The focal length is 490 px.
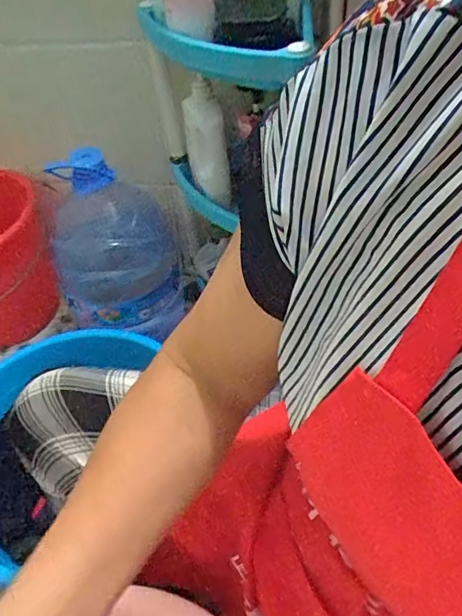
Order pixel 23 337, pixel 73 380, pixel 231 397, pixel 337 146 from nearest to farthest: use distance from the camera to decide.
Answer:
1. pixel 337 146
2. pixel 231 397
3. pixel 73 380
4. pixel 23 337

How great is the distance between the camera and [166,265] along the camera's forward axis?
1041mm

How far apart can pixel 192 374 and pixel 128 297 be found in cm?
68.2

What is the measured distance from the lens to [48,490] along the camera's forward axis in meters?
0.51

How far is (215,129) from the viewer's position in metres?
0.91

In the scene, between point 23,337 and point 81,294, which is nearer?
point 81,294

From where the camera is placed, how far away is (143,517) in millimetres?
319

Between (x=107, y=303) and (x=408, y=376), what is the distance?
82.1cm

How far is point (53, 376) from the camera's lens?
1.689ft

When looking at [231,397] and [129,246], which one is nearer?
[231,397]

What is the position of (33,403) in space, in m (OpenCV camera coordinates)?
(-0.199, 0.096, 0.498)

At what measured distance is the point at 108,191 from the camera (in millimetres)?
898

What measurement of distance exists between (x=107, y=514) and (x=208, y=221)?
30.66 inches

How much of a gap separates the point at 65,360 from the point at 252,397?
0.60 metres

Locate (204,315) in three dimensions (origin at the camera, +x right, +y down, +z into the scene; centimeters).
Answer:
(-1.9, 0.5, 35.1)

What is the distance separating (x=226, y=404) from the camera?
1.195 ft

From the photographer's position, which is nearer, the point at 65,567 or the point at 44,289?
the point at 65,567

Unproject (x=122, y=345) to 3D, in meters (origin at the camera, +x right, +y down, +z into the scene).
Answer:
(-0.205, 0.071, 0.934)

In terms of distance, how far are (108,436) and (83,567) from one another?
0.08m

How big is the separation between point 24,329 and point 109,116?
0.60 metres

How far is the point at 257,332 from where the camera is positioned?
13.42 inches

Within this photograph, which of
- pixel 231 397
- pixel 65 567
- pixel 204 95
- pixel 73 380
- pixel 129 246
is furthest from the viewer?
pixel 129 246

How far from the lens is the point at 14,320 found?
1129 millimetres
